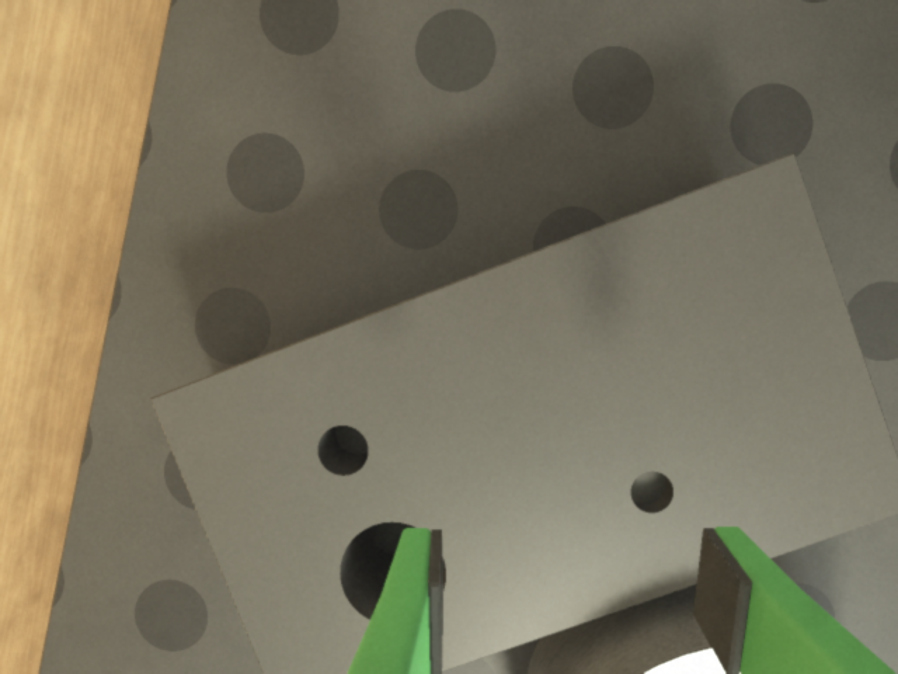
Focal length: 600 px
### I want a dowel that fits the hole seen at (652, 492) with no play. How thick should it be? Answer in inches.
0.4 inches

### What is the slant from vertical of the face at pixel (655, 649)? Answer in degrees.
1°

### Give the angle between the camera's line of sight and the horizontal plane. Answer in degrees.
86°

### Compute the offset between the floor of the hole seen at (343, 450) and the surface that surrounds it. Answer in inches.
0.9 inches

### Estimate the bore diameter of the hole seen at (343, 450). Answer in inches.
0.5 inches

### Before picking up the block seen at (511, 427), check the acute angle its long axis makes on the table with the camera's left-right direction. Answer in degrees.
21°

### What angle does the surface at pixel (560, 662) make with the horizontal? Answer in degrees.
88°

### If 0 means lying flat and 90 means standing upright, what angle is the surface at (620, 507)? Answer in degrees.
0°

